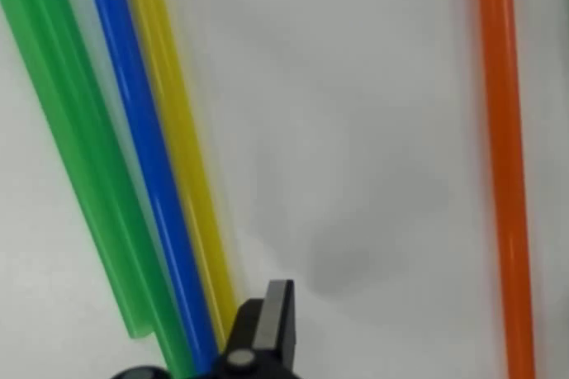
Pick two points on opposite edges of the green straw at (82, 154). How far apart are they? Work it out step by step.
Actual size: about 1.6 cm
Edges: (64, 162), (117, 142)
Size in the image = sqrt((117 - 64)^2 + (162 - 142)^2) = 57 px
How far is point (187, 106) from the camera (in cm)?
14.8
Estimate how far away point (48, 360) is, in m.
0.18
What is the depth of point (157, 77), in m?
0.14
